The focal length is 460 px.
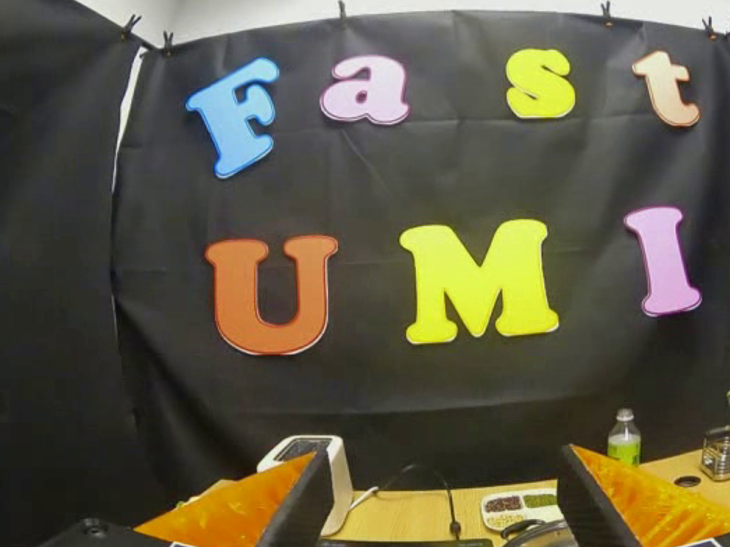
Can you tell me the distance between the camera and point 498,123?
3.203ft

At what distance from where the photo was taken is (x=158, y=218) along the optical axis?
40.06 inches

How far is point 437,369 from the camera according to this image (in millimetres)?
929

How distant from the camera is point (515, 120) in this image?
970mm

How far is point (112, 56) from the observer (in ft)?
3.20

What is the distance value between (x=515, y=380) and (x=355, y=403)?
35.3cm

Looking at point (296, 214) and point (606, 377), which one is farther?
point (296, 214)

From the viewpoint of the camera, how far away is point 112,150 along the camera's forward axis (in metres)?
1.00

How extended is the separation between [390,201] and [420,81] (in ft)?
1.22

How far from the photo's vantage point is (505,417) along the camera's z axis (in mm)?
888

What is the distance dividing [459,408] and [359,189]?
59.8 cm

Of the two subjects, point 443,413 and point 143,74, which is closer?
point 443,413

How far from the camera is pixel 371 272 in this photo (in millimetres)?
978

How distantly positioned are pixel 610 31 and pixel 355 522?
4.933ft

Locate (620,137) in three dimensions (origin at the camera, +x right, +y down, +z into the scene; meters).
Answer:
(0.607, -0.381, 0.906)

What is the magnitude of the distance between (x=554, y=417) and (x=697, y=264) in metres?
0.54

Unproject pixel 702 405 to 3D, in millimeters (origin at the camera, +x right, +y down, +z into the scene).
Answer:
(742, 354, 753)

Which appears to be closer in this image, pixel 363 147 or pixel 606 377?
pixel 606 377

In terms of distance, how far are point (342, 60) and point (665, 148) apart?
2.869 ft

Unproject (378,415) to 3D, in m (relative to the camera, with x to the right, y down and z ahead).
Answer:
(0.021, 0.348, 0.926)

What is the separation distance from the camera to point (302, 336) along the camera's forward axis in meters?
0.97
